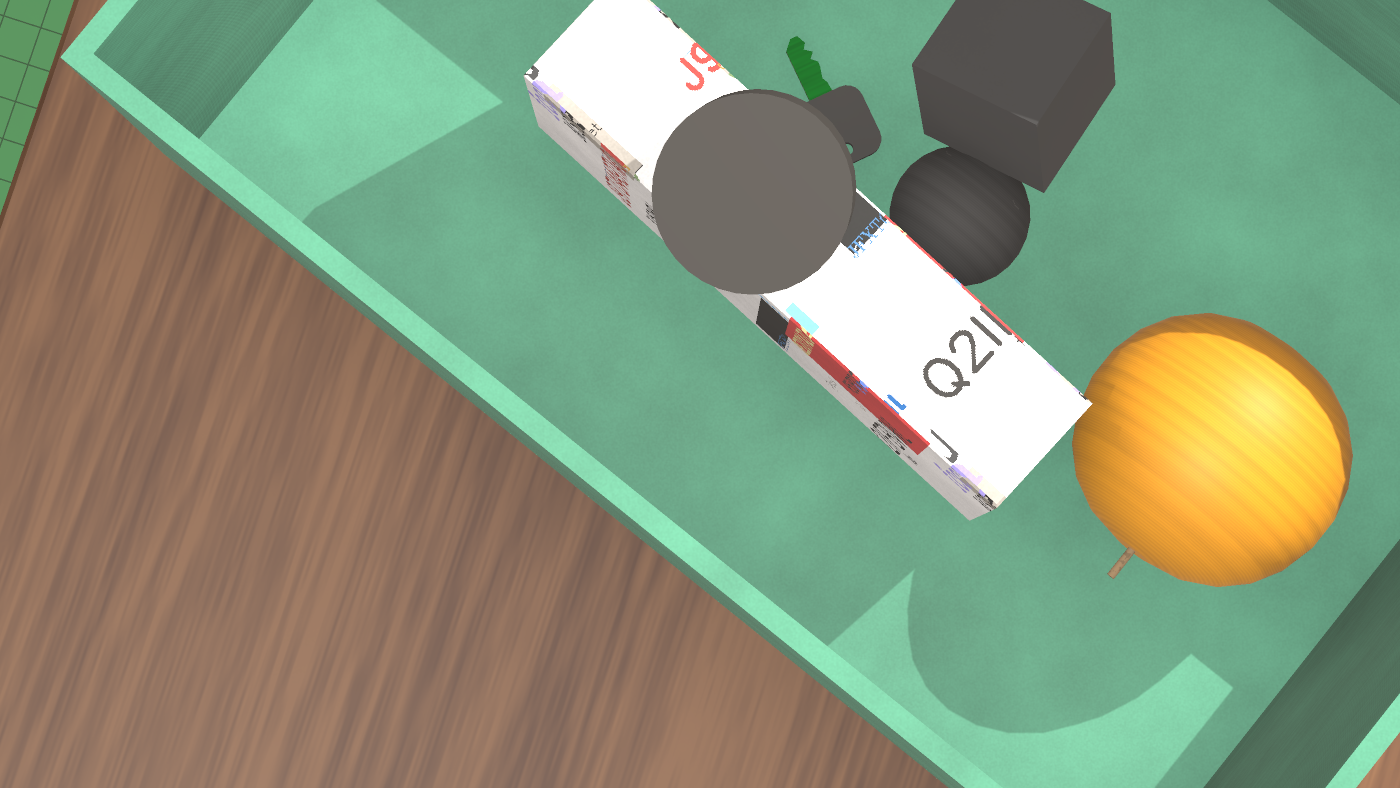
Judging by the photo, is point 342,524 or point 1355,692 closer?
point 1355,692

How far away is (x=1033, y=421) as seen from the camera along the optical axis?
0.930m

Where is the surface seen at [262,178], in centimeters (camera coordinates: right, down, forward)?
(-13.6, -6.7, 102.8)

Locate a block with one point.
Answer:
(1016, 81)

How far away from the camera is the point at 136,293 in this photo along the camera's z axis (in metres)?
1.029

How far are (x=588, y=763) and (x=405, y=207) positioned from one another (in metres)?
0.181

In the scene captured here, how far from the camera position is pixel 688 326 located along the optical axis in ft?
3.364

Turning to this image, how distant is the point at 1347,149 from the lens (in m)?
1.030

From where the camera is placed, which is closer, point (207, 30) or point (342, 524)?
point (207, 30)

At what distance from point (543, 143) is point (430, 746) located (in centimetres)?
19.0

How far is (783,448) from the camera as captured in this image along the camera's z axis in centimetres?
102.2

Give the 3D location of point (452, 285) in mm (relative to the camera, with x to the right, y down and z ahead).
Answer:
(-77, -34, 1026)

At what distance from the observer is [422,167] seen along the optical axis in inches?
40.51

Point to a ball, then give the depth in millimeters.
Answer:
[962,214], 985 millimeters

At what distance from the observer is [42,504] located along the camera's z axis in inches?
40.30

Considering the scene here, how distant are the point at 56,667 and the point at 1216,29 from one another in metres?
0.411

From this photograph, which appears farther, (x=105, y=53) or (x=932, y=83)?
(x=932, y=83)

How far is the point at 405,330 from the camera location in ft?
2.813

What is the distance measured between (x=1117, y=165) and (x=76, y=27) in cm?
32.8
